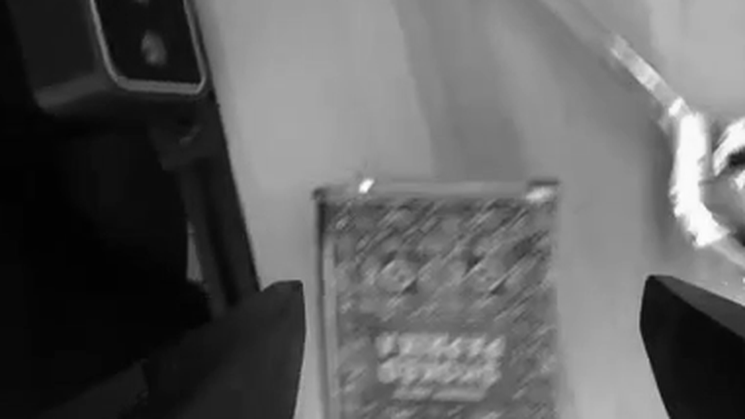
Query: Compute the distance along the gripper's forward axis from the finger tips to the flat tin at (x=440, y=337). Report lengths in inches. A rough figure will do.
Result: 2 in
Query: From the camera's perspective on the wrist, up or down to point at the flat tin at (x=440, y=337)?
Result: down
